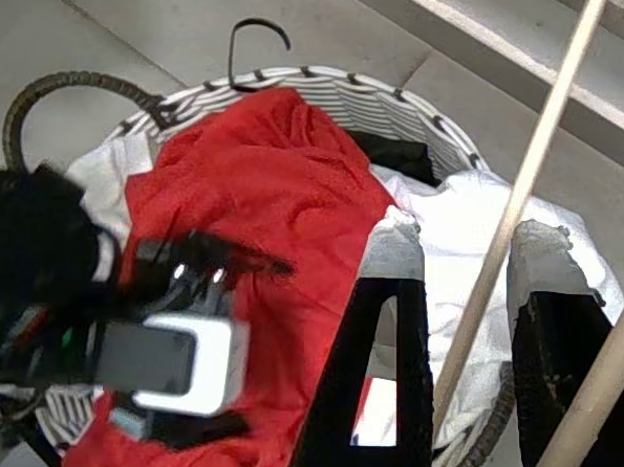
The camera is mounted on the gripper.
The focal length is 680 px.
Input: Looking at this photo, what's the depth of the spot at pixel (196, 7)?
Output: About 105.0 cm from the camera.
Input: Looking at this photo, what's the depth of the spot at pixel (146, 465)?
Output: About 47.5 cm from the camera.
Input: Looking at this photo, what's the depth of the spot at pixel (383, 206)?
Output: About 47.3 cm from the camera.
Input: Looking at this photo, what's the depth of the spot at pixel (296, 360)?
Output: About 44.4 cm from the camera.
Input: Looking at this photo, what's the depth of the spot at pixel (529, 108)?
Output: About 87.7 cm from the camera.
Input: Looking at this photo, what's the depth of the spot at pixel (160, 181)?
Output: About 48.9 cm from the camera.
